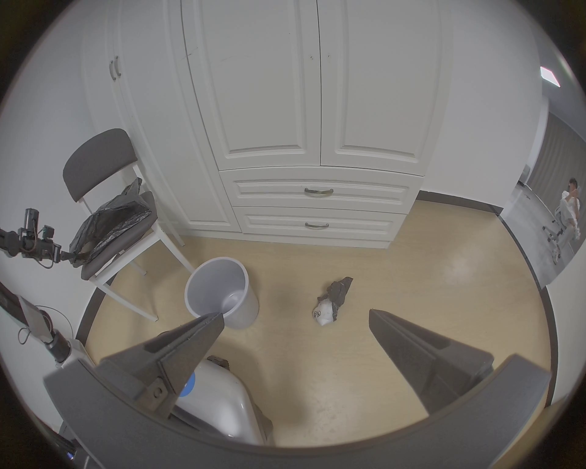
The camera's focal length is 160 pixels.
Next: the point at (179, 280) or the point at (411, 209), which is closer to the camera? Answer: The point at (179, 280).
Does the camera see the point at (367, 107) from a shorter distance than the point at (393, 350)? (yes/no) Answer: No.
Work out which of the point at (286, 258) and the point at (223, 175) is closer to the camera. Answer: The point at (223, 175).
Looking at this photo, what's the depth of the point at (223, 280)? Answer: 60.5 centimeters.
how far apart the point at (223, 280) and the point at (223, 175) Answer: 42.8 centimeters.
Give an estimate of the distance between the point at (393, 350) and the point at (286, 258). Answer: 75.3 centimeters.
